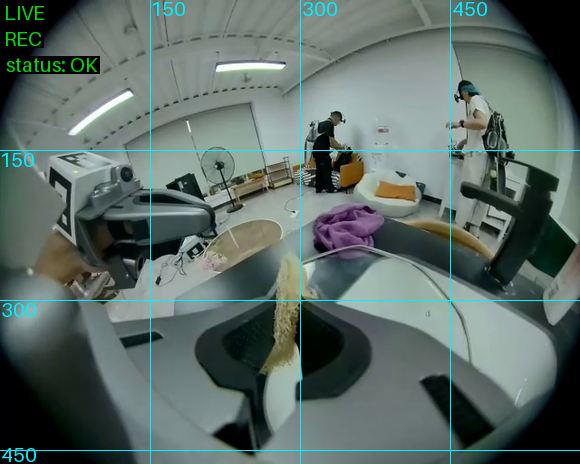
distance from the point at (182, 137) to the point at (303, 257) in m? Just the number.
4.36
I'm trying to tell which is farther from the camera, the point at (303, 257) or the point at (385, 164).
point at (385, 164)
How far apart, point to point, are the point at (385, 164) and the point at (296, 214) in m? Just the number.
1.70
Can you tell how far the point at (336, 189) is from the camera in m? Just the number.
2.65
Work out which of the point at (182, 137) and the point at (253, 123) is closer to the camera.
point at (182, 137)
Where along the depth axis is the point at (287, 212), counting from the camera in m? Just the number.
2.35
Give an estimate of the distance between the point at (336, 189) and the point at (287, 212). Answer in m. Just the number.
1.16
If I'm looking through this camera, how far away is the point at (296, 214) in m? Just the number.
2.20
